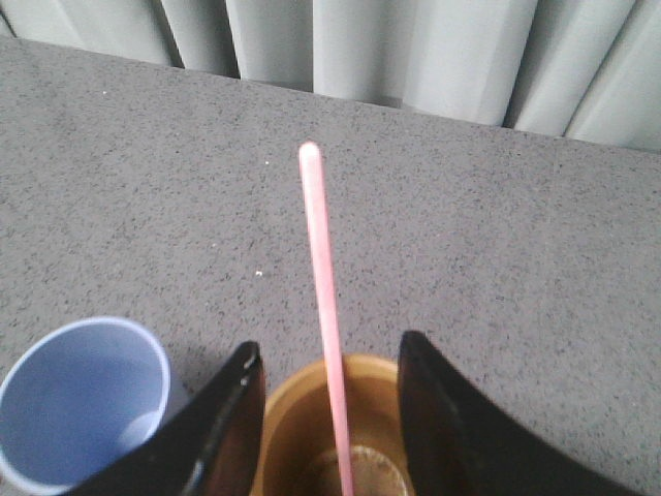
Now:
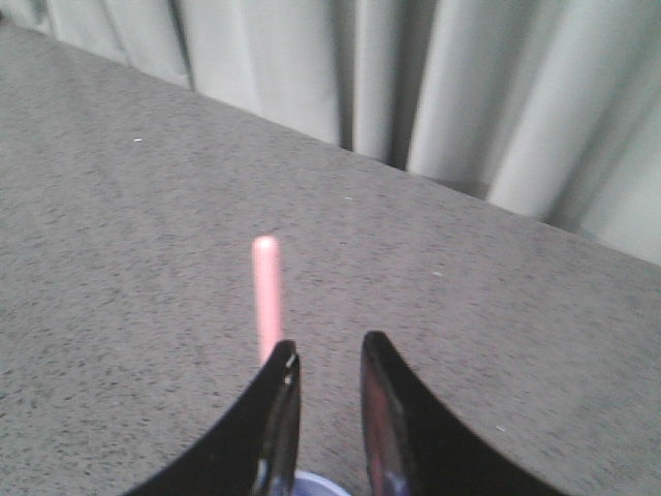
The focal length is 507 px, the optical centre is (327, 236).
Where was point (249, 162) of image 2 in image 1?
[78, 95]
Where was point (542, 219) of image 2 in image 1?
[360, 100]
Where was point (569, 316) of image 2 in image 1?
[377, 176]
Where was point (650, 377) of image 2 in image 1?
[441, 211]
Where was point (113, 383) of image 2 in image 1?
out of view
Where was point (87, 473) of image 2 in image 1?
out of view
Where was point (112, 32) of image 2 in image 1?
out of view
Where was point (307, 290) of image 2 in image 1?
[143, 200]
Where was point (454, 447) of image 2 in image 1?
on the gripper
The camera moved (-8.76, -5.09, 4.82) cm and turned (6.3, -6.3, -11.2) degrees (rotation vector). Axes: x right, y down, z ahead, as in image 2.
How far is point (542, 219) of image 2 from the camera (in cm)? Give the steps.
Match in image 1: (360, 100)
Lens distortion: small
With the camera's turn undone = (360, 100) rotated by (-6.3, 6.3, 11.2) degrees = (435, 171)
Parallax in x = 435 − 542 = -107 px
Pixels from centre = 435 − 327 = 108 px
Depth = (focal length × move right − pixels from centre × move ahead) / parallax = (507 × (-8.76) − 108 × 4.82) / (-107) = (-4441.32 − 520.56) / (-107) = -4961.88 / (-107) = 46.4 cm
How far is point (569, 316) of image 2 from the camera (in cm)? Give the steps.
Match in image 1: (377, 176)
Lens distortion: small
With the camera's turn undone = (377, 176) rotated by (-6.3, 6.3, 11.2) degrees = (439, 248)
Parallax in x = 439 − 569 = -130 px
Pixels from centre = 439 − 327 = 112 px
Depth = (focal length × move right − pixels from centre × move ahead) / parallax = (507 × (-8.76) − 112 × 4.82) / (-130) = (-4441.32 − 539.84) / (-130) = -4981.16 / (-130) = 38.3 cm
